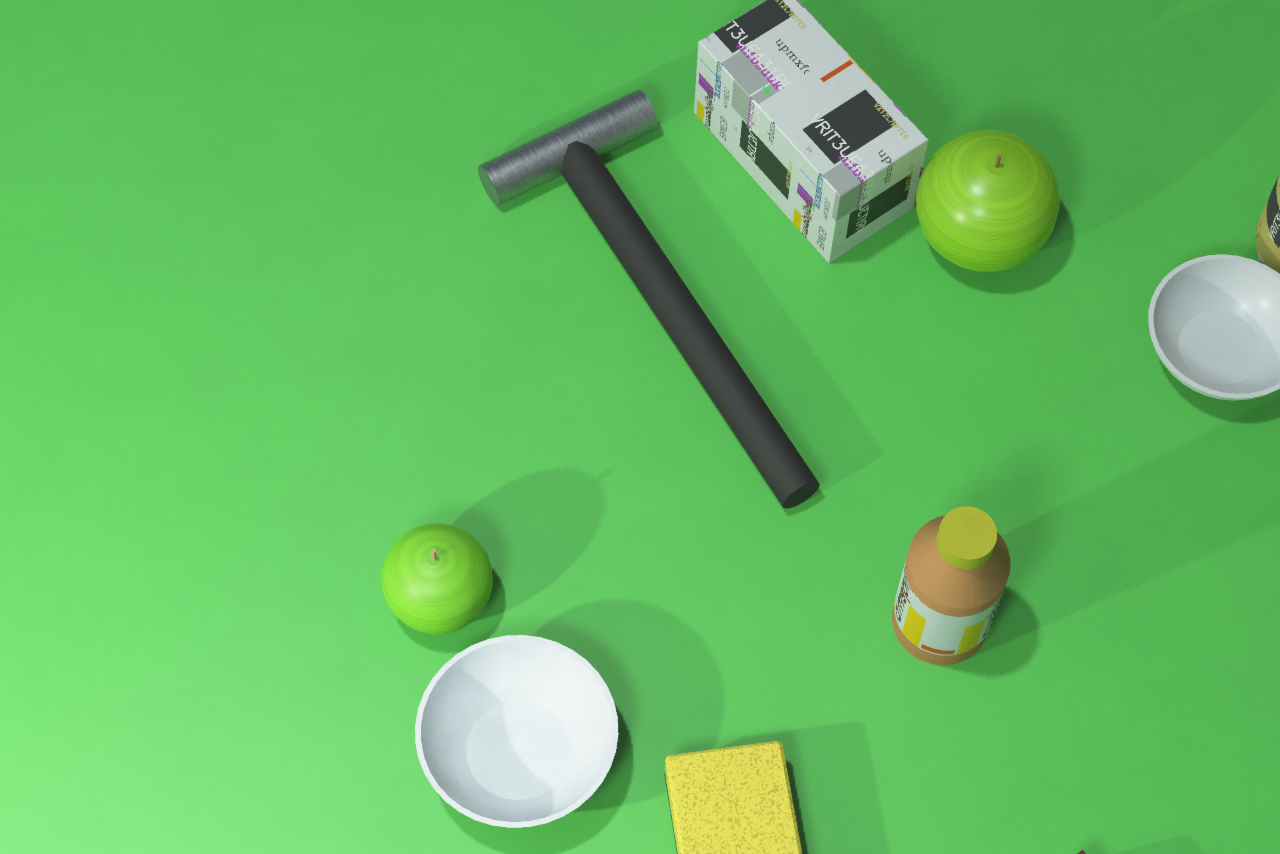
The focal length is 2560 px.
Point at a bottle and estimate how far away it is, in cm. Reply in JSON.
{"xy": [951, 587], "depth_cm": 133.7}
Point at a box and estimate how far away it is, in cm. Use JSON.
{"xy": [808, 125], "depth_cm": 148.2}
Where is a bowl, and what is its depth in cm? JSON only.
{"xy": [1219, 326], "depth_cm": 151.0}
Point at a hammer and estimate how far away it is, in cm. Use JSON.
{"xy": [652, 273], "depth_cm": 149.6}
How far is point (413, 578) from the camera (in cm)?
137.8
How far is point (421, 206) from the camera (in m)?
1.543
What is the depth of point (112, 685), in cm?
140.4
